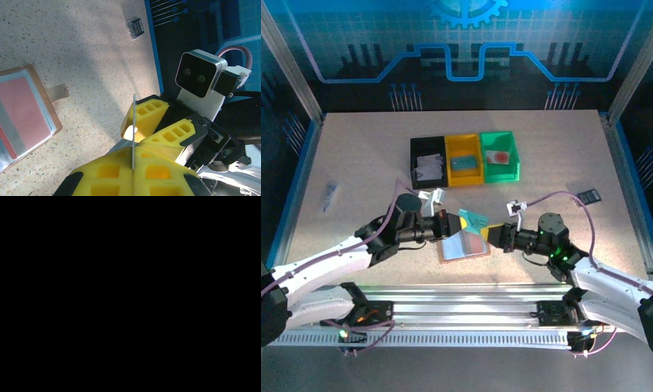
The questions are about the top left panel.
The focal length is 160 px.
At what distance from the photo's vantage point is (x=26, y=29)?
0.708 ft

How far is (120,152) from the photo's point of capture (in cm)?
8.1

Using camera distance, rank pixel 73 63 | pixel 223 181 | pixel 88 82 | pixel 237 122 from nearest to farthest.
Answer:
1. pixel 237 122
2. pixel 73 63
3. pixel 88 82
4. pixel 223 181

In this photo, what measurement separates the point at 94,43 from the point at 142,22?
0.297 metres

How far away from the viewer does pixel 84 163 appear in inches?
11.14

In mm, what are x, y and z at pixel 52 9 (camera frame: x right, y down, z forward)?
(-125, -142, 253)

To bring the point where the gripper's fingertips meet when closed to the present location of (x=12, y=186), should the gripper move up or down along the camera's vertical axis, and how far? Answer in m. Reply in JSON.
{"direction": "down", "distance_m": 0.071}

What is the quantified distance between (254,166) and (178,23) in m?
0.545

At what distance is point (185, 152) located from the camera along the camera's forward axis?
0.460 ft

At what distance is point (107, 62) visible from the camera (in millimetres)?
364

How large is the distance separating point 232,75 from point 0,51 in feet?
0.850

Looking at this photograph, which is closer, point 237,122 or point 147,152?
point 147,152

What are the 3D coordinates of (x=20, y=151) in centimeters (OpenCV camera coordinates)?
(-13.1, 6.3, 18.7)

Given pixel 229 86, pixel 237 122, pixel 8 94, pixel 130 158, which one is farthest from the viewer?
pixel 237 122

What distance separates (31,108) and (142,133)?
0.147 meters

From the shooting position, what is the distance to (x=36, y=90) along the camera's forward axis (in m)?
0.214

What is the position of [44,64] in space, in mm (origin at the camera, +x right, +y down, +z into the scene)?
(-128, -50, 233)

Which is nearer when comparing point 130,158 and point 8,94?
point 130,158

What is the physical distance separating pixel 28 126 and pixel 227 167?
1.017ft

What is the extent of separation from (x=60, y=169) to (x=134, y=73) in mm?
319

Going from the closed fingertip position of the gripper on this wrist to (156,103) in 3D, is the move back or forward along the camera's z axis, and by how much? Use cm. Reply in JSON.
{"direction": "forward", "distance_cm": 8.9}

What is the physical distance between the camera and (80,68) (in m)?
0.293

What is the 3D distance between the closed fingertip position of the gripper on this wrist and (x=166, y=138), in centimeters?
5.9

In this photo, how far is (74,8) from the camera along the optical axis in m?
0.293

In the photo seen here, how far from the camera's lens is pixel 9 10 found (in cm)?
19.9

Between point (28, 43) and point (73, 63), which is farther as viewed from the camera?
point (73, 63)

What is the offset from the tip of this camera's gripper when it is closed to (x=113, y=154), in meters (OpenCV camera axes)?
(-0.010, -0.006, -0.014)
